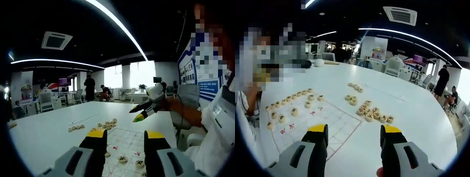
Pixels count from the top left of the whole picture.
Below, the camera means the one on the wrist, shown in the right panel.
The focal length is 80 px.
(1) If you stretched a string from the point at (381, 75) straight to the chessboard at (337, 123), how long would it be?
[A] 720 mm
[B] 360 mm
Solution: [A]
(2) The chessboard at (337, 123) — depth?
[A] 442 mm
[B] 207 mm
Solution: [B]
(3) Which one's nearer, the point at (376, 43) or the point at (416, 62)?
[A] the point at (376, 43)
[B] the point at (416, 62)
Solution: [B]
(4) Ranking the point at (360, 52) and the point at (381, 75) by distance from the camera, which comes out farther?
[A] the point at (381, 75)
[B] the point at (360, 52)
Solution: [B]
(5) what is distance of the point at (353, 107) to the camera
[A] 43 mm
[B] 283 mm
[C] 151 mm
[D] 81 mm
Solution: [B]
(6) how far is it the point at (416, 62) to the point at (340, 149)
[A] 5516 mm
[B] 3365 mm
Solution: [B]
